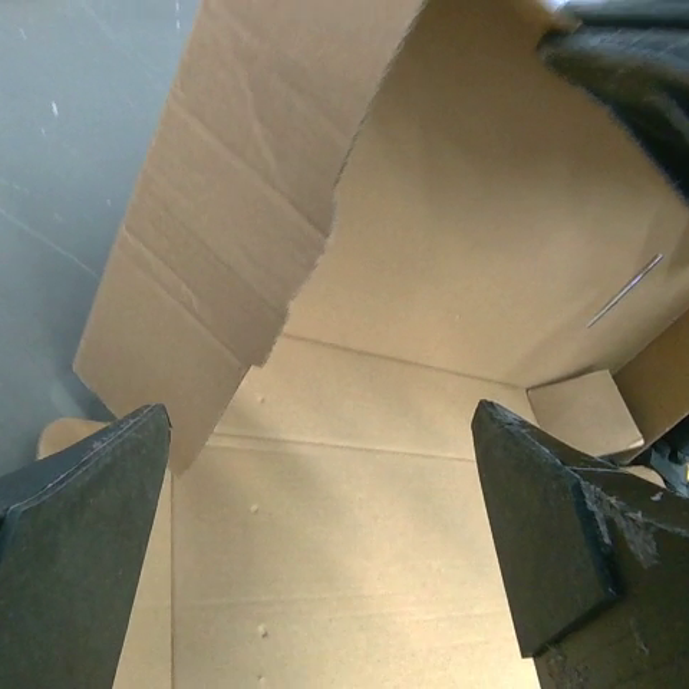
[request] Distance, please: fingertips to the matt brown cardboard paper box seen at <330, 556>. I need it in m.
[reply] 0.117 m
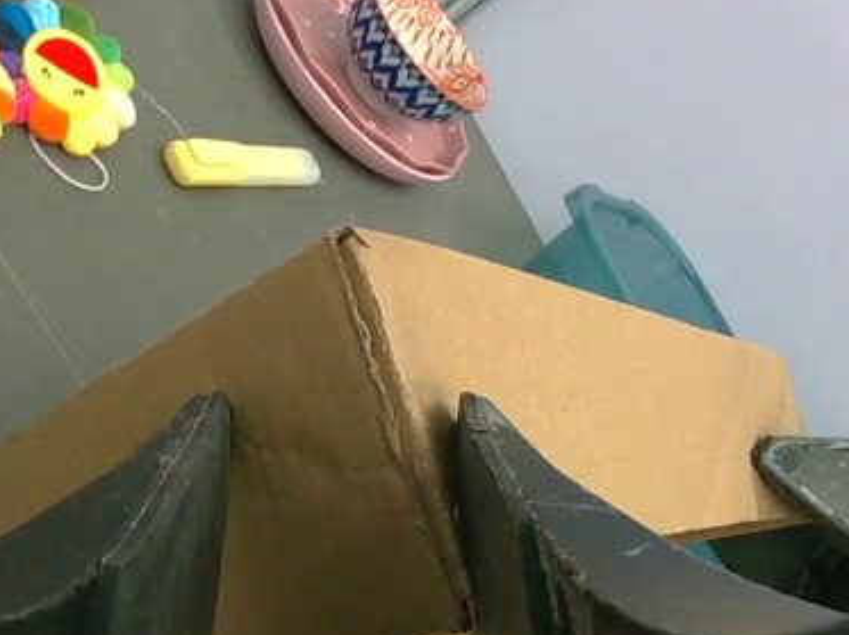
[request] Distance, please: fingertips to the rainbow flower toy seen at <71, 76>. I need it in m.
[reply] 0.286 m
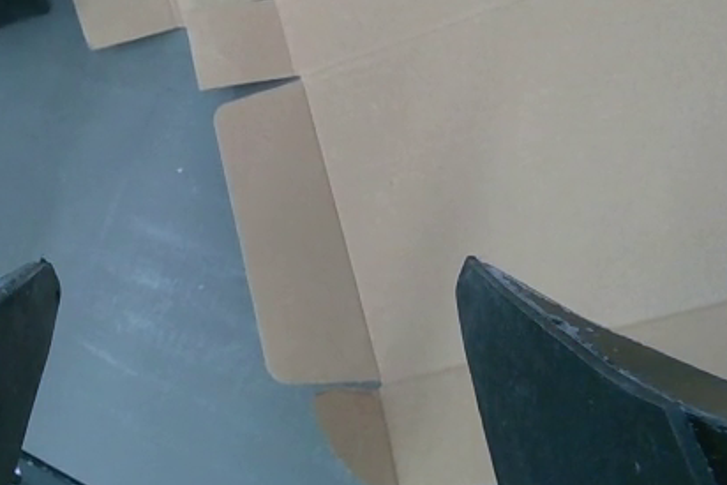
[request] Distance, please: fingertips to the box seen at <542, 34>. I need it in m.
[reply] 0.294 m
